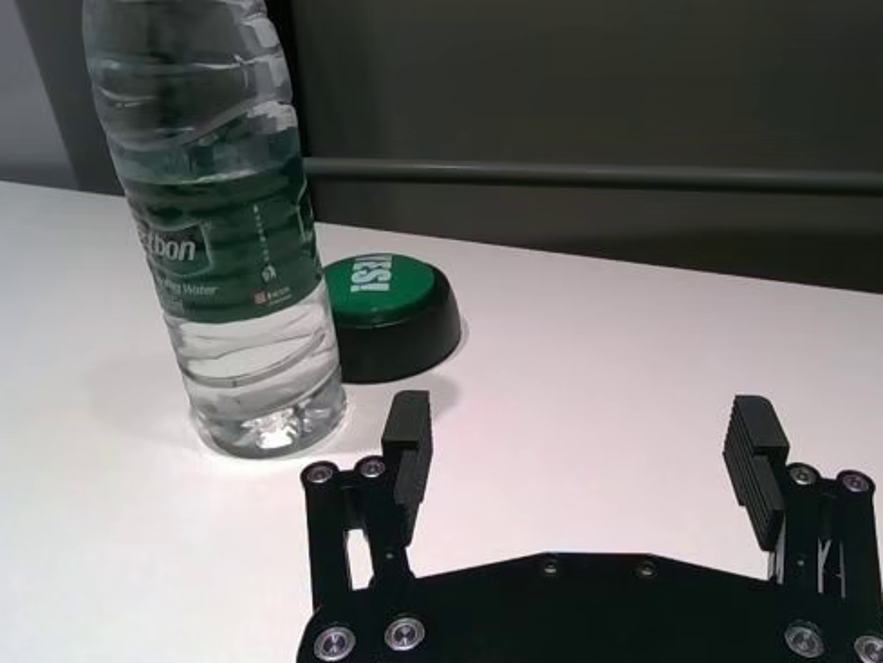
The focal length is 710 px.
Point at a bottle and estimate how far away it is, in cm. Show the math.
Location: (181, 46)
Edges: (122, 183), (299, 147)
Size in pixels = √((299 - 122)² + (183 - 147)²) = 181 px
Actual size ≈ 5.9 cm
Depth = focal length · actual size / size in pixels = 710 · 5.9 / 181 = 23.1 cm
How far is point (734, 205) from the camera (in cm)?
90.9
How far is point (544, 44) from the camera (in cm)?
83.7
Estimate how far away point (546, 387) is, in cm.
34.1
